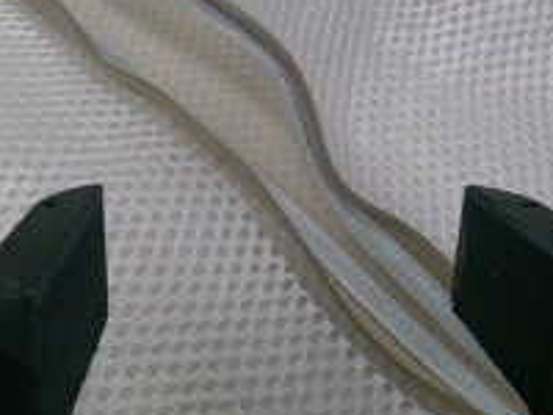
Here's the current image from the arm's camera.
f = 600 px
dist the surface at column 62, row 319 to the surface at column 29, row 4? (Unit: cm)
Between the surface at column 62, row 319 and the surface at column 29, row 4, the distance is 12.4 centimeters.
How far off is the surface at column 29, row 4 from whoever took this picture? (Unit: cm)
The camera is separated from the surface at column 29, row 4 by 16.5 centimeters.
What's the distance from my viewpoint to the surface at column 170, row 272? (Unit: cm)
From the viewpoint of this photo, the surface at column 170, row 272 is 13.2 centimeters away.
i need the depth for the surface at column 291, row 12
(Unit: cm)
In camera coordinates, the surface at column 291, row 12 has a depth of 15.5 centimeters.
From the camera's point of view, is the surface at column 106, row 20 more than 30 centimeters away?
No.
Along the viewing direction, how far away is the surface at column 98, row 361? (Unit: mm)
In camera coordinates, the surface at column 98, row 361 has a depth of 122 millimeters.
